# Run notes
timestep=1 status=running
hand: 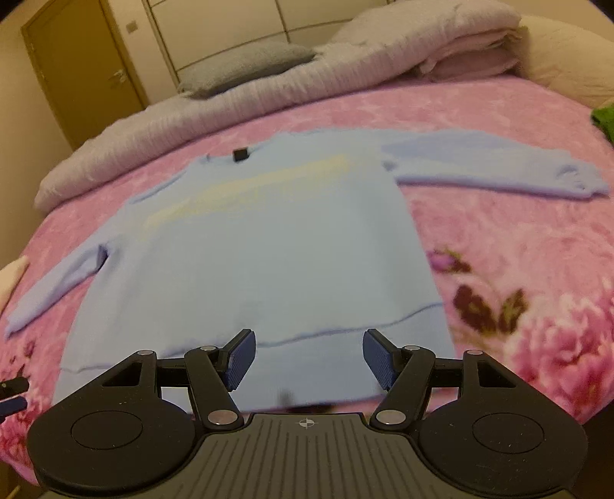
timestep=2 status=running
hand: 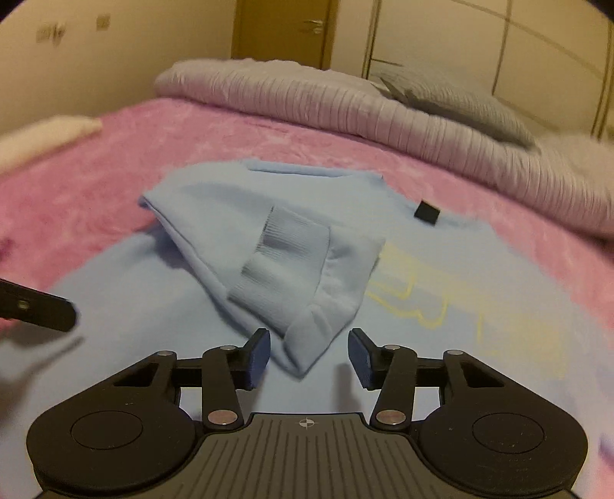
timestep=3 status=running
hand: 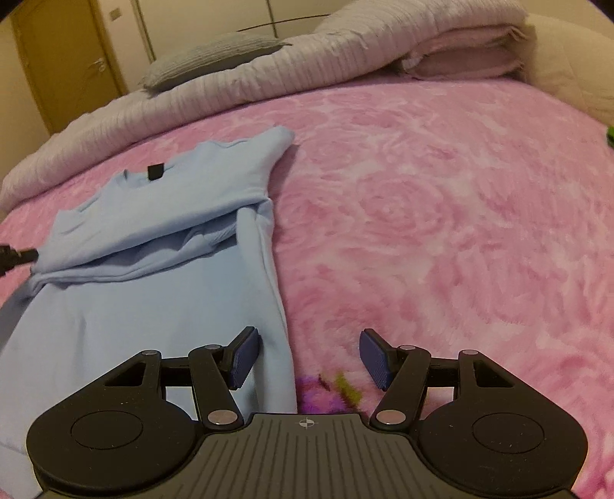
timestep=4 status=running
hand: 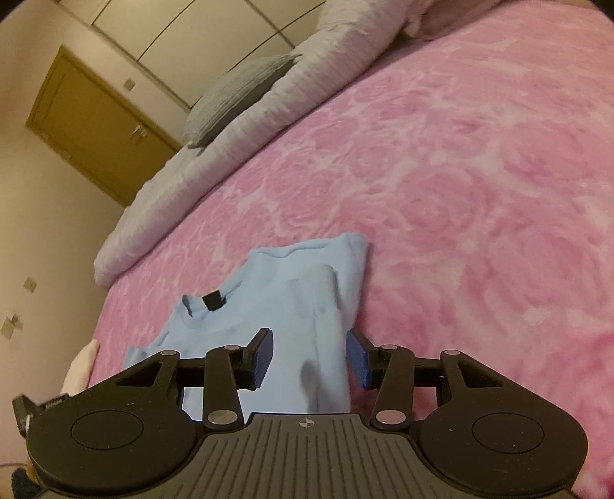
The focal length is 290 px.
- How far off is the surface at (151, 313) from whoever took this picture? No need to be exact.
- The surface at (151, 313) sits about 598 millimeters away.
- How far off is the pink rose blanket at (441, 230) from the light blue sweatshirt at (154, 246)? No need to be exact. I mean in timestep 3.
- About 254 millimeters.
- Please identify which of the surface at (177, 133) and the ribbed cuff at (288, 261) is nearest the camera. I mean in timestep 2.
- Looks like the ribbed cuff at (288, 261).
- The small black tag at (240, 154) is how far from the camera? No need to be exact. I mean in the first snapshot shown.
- The depth is 518 millimeters.
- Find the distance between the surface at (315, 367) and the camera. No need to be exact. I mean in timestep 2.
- 177 millimeters.
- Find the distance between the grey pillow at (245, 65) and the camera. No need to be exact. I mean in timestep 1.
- Looks like 660 millimeters.
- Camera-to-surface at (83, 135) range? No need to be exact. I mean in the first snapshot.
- I'd say 1556 millimeters.
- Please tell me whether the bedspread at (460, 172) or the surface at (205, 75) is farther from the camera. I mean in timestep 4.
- The surface at (205, 75) is the more distant one.
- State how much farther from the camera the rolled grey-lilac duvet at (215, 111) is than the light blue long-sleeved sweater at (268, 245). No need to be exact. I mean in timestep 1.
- 338 millimeters farther.
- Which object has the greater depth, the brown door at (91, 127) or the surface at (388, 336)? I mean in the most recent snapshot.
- The brown door at (91, 127) is farther.
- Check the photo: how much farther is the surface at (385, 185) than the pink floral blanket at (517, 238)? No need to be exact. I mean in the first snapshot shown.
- Roughly 117 millimeters.
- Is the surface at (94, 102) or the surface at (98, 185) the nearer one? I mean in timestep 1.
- The surface at (98, 185) is nearer the lens.
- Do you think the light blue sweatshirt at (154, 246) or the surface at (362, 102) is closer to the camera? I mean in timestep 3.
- The light blue sweatshirt at (154, 246) is closer to the camera.
